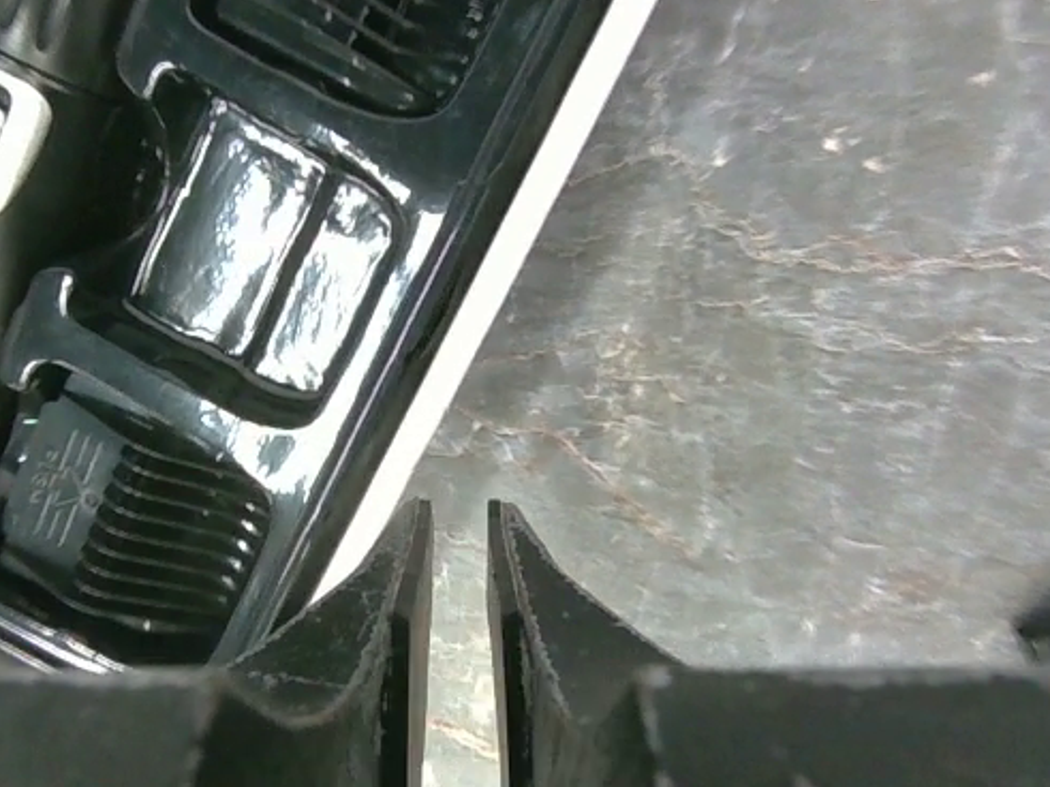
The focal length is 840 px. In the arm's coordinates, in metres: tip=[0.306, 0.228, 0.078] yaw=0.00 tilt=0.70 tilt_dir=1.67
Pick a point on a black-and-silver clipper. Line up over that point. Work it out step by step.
Black-and-silver clipper: at (11, 187)
Going straight down, the gripper lands at: (482, 443)
Error right in the image: about -0.084 m
Error up in the image: about 0.059 m
Image right, in the arm's axes = (cos(yaw), sin(yaw)) = (cos(0.00), sin(0.00)) = (1.000, 0.000)
Image up, in the arm's axes = (-sin(yaw), cos(yaw)) = (0.000, 1.000)
Move = error right * image right + error up * image up = -0.084 * (1.000, 0.000) + 0.059 * (0.000, 1.000) = (-0.084, 0.059) m
Target = tip + move = (0.306, 0.228) + (-0.084, 0.059) = (0.222, 0.287) m
Length of the move = sqrt((-0.084)^2 + 0.059^2) = 0.103 m
Lined up already (within 0.02 m)? 0.103 >= 0.02, so no
